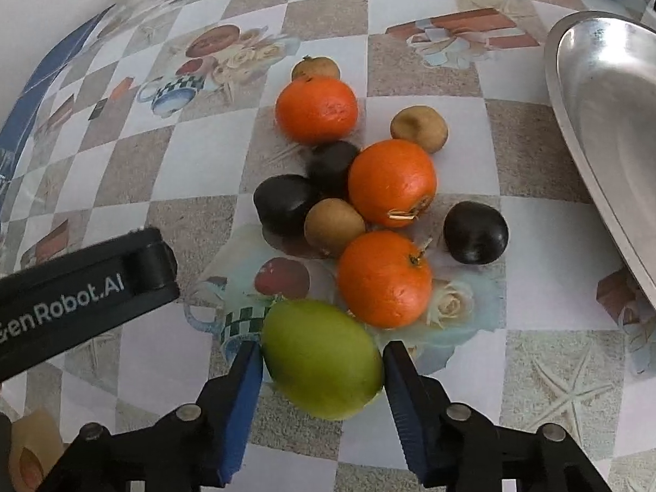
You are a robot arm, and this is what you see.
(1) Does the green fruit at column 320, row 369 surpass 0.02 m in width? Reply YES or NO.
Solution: YES.
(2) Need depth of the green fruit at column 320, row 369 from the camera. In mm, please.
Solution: 105
